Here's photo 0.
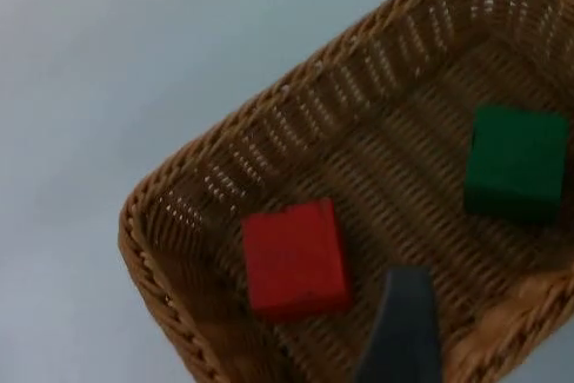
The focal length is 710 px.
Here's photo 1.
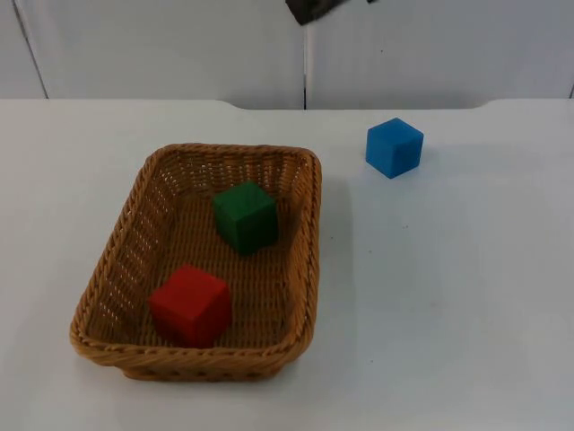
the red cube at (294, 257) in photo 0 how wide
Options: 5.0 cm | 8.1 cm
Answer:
5.0 cm
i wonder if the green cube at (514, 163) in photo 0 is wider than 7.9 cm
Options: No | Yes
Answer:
No
